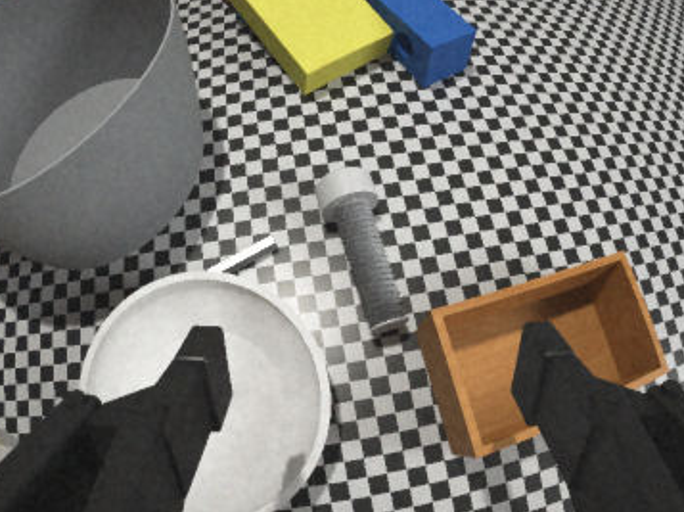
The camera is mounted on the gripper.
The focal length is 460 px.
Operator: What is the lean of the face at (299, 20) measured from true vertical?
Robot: About 77°
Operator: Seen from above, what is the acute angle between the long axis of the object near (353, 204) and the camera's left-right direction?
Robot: About 74°
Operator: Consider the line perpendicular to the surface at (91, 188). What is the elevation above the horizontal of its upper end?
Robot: About 2°
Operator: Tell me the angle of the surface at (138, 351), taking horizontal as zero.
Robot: About 42°
